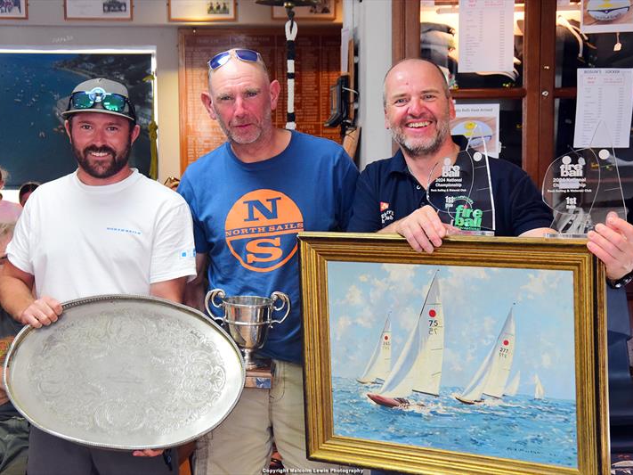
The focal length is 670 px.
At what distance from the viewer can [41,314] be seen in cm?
170

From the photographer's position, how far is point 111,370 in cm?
174

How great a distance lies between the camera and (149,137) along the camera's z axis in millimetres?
5802

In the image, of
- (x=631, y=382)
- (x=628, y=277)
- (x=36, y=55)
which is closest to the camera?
(x=628, y=277)

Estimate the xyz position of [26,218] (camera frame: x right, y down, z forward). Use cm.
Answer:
(-81, -5, 187)

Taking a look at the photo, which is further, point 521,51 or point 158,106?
point 158,106

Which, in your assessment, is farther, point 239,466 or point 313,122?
point 313,122

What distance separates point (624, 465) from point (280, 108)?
4188 millimetres

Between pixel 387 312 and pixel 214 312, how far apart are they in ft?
2.22

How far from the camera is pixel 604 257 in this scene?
135 cm

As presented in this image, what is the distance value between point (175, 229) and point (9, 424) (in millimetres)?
1205

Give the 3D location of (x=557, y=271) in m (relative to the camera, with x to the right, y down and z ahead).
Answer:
(0.51, 0.07, 1.41)

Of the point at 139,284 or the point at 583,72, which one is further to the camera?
the point at 583,72

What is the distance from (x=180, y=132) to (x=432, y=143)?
446 cm

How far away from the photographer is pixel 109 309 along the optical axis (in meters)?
1.76

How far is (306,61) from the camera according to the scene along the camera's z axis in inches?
231

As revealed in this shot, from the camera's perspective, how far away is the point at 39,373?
5.65 ft

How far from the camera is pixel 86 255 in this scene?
180cm

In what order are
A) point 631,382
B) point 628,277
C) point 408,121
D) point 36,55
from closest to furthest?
1. point 628,277
2. point 408,121
3. point 631,382
4. point 36,55

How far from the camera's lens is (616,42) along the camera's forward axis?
316cm

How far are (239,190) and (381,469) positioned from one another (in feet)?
2.80

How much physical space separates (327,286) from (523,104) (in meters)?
1.93

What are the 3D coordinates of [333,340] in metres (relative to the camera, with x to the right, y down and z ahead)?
(0.04, 0.25, 1.61)
